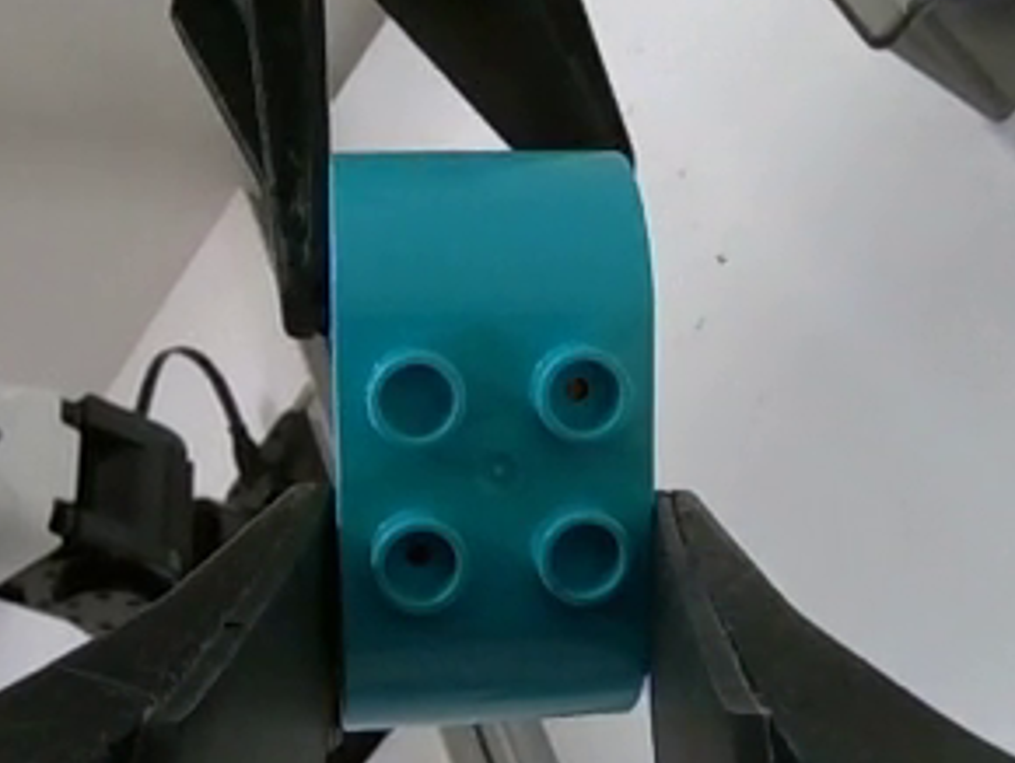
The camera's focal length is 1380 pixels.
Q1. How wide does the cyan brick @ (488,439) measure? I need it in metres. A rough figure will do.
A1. My estimate is 0.03 m.

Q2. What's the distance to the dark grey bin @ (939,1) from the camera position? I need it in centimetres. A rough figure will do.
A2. 38 cm.

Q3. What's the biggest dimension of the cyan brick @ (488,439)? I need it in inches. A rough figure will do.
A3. close to 2 in

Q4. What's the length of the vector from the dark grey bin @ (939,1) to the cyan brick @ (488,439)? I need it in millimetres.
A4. Close to 293 mm.

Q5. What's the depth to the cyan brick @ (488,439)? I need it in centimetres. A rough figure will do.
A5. 13 cm from the camera.

